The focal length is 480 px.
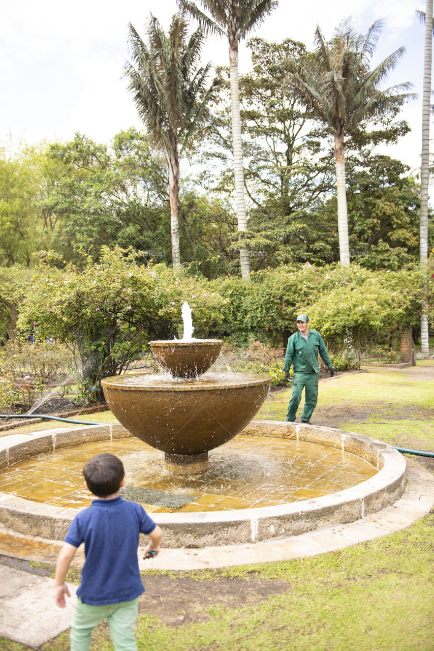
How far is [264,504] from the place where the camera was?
14.1 ft

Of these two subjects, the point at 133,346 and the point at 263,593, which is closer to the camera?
the point at 263,593

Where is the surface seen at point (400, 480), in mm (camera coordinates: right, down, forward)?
(1657, 1400, 4367)

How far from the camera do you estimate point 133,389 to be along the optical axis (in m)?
4.50

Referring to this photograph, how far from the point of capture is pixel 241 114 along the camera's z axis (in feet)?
84.0

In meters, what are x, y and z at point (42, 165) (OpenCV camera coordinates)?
(-11.13, -10.25, 30.86)

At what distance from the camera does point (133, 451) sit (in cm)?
633

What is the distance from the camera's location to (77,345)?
1066cm

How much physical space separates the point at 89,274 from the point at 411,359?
14056 millimetres

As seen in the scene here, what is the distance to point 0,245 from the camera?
30.2m

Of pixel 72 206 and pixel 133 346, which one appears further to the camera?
pixel 72 206

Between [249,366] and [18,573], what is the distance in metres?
9.46

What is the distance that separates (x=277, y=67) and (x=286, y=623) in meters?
26.1

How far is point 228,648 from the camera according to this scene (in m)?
2.36

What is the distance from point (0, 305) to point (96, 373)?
16.9 meters

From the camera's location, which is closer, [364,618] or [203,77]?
[364,618]

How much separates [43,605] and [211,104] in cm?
2641

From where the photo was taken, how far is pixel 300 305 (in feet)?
56.7

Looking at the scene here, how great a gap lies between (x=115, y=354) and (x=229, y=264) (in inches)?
564

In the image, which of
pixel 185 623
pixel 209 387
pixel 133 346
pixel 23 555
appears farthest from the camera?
pixel 133 346

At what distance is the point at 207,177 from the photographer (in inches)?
1055

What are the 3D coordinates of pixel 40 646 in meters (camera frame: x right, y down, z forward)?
(-0.87, 1.58, 2.38)

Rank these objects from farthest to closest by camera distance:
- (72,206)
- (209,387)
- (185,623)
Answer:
(72,206), (209,387), (185,623)
